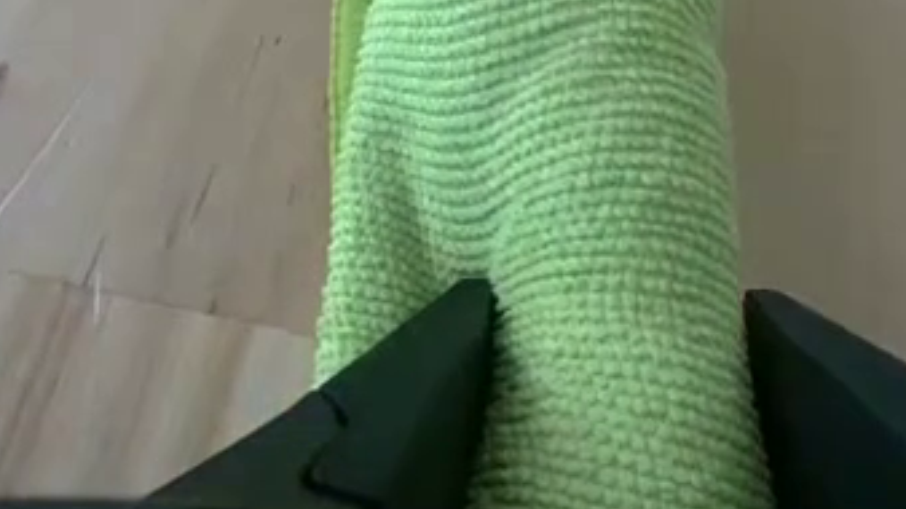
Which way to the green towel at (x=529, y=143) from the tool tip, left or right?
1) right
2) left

2)

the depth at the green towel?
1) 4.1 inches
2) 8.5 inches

1)

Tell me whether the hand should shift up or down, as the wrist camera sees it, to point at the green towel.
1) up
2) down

1)

